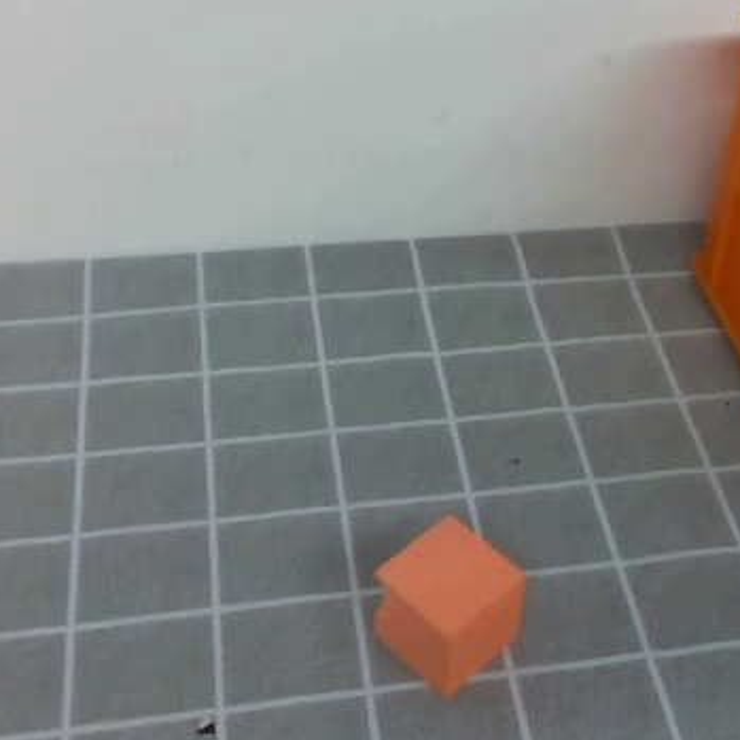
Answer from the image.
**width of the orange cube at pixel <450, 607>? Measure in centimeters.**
Width-wise, the orange cube at pixel <450, 607> comes in at 5.1 centimeters.

